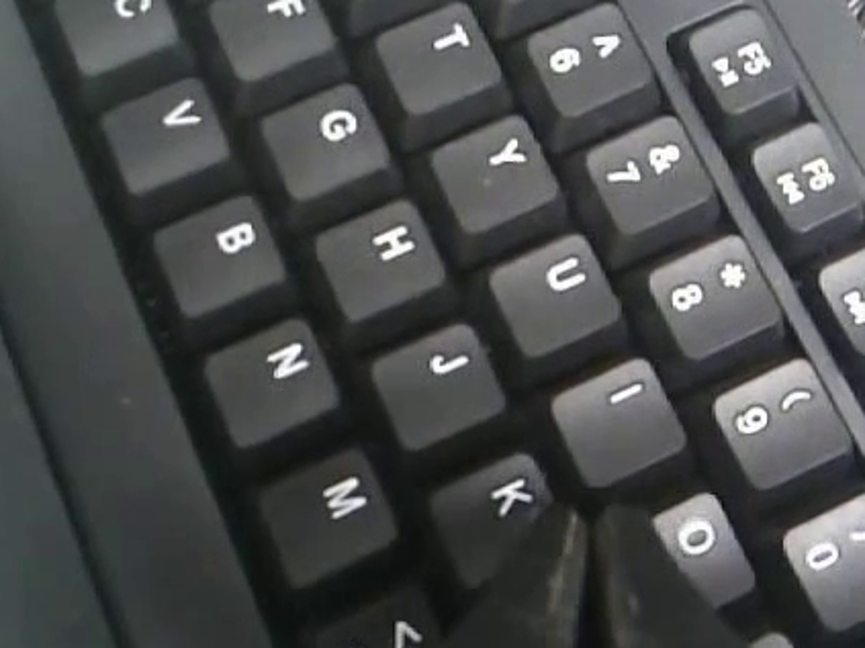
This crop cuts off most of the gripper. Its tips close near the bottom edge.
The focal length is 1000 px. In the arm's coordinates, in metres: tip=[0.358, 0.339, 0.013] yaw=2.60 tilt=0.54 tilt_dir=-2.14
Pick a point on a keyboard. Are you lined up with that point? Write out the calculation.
Keyboard: at (371, 229)
Spot straight below the gripper: (589, 632)
Error right in the image ≈ -0.030 m
Error up in the image ≈ 0.051 m
Image right, in the arm's axes = (cos(yaw), sin(yaw)) = (cos(2.60), sin(2.60)) = (-0.857, 0.516)
Image up, in the arm's axes = (-sin(yaw), cos(yaw)) = (-0.516, -0.857)
Move = error right × image right + error up × image up = -0.030 × (-0.857, 0.516) + 0.051 × (-0.516, -0.857) = (-0.001, -0.059) m
Goal = tip + move = (0.358, 0.339) + (-0.001, -0.059) = (0.357, 0.280) m
Distance to move = √((-0.001)² + (-0.059)²) = 0.059 m
Lined up (within 0.02 m)? 0.059 ≥ 0.02, so no
